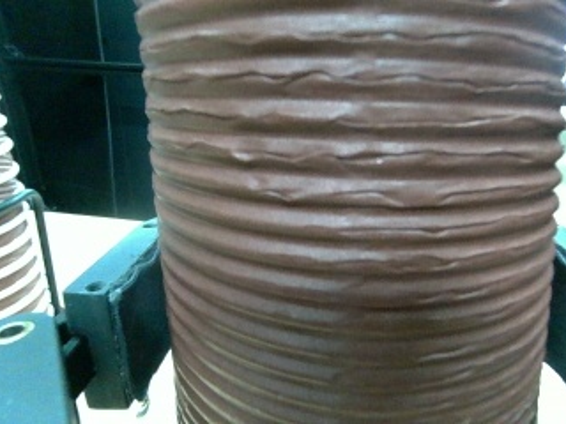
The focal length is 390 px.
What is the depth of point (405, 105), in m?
0.048
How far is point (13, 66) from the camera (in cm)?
132.7
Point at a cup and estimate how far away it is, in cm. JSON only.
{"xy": [354, 221], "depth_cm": 5.0}
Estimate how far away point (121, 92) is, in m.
1.381
